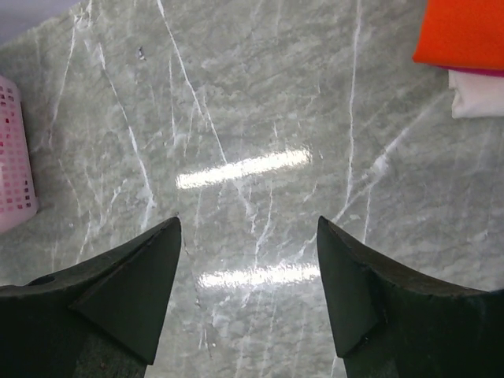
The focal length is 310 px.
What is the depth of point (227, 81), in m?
0.33
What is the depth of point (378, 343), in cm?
7.3
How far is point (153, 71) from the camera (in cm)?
35.7
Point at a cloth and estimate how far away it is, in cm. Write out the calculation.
Position in the image: (478, 92)
Edge pixels: (476, 74), (476, 116)
Span in pixels = 116 - 74 = 42 px
Actual span ~ 3.2 cm
Distance = focal length * actual span / span in pixels = 310 * 3.2 / 42 = 23.6 cm
